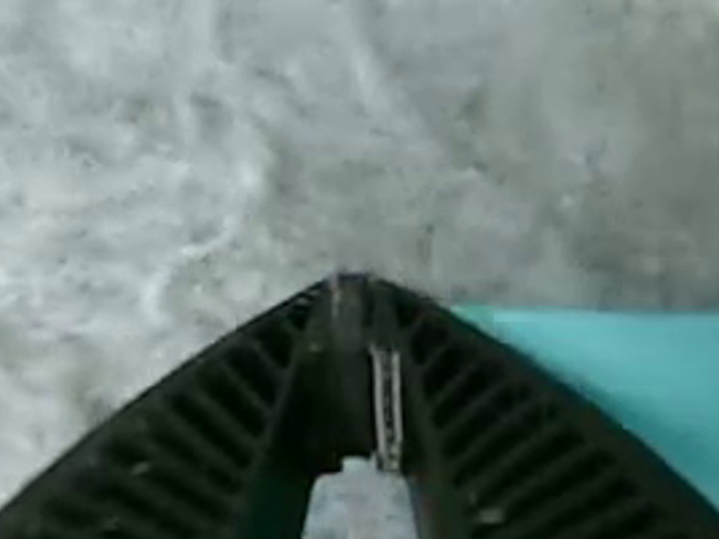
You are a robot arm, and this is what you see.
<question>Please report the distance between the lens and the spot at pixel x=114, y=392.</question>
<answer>about 13.0 centimeters</answer>
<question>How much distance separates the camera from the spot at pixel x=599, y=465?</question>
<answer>about 10.0 centimeters</answer>
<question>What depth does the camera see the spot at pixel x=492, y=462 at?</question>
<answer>about 10.0 centimeters</answer>
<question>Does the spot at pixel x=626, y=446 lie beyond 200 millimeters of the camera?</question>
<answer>no</answer>
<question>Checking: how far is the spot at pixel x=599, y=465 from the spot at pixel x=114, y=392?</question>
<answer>about 5.4 centimeters</answer>
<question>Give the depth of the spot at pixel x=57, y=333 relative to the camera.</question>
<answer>about 12.8 centimeters</answer>
